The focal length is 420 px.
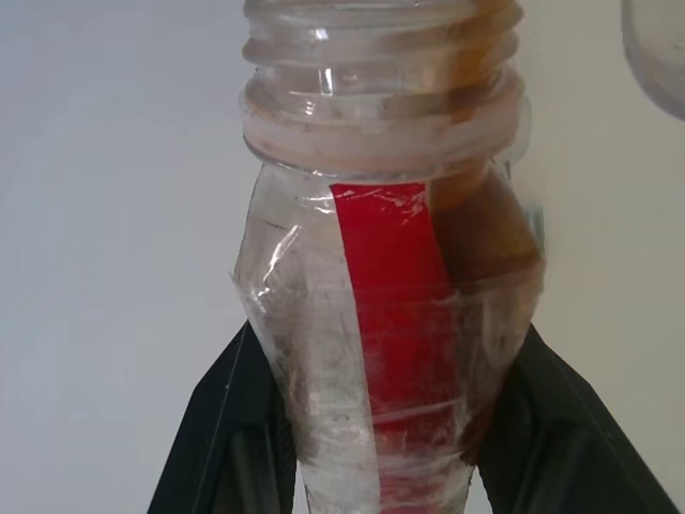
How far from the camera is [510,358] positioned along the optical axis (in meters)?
0.07

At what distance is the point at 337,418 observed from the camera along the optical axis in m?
0.07

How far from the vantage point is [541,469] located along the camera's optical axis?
0.208 ft

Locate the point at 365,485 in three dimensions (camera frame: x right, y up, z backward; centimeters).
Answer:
(0.4, -3.9, -7.2)

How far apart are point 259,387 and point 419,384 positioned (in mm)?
24

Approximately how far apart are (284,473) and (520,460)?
0.126ft

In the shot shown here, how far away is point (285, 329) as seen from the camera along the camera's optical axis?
6.4cm

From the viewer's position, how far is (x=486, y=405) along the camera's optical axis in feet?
0.23

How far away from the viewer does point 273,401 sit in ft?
0.21

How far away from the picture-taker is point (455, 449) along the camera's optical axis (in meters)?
0.07

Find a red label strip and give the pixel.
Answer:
[391, 311]

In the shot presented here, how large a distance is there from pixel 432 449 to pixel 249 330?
0.121ft

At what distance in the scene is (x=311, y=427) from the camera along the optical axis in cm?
6.9

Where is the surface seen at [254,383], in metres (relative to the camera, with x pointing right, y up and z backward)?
(-0.014, -0.020, -0.066)
